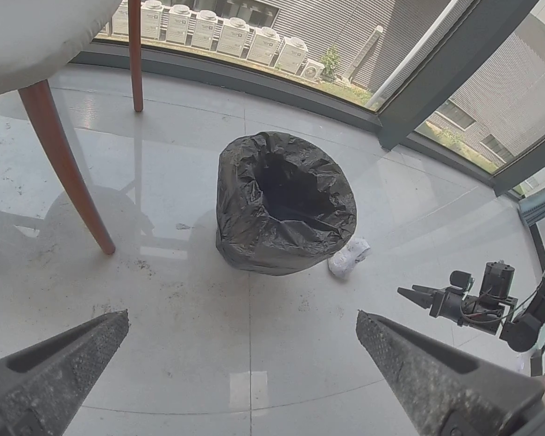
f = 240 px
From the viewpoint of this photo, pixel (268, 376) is 47.6 cm away.
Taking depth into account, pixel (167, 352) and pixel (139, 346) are 5.5 cm apart.
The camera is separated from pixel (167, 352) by 41.2 cm.
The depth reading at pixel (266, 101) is 85.1 cm.
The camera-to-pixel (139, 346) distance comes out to 39.5 cm.
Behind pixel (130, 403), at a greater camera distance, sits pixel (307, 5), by 28.2 cm.
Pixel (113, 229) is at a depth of 45.7 cm.
